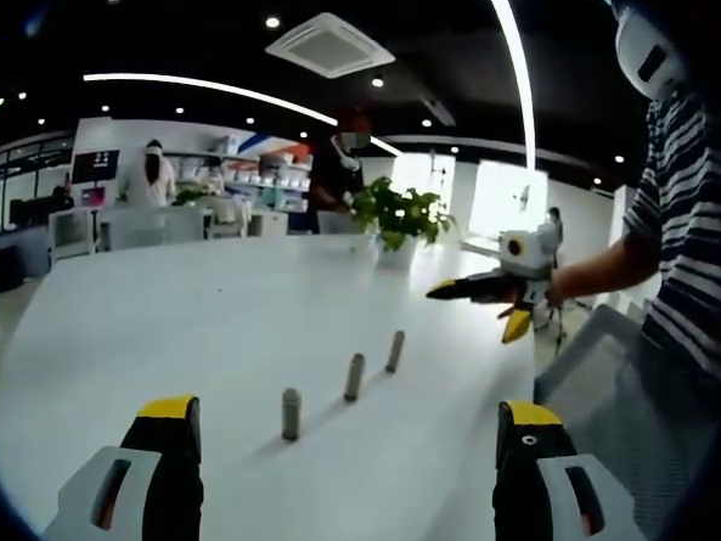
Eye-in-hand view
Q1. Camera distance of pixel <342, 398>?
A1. I'd estimate 26 cm.

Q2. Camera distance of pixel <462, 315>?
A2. I'd estimate 56 cm.

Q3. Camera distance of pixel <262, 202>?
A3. I'd estimate 416 cm.

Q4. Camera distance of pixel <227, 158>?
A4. I'd estimate 415 cm.

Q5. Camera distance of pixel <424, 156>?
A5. I'd estimate 505 cm.

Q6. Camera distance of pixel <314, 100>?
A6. I'd estimate 380 cm.

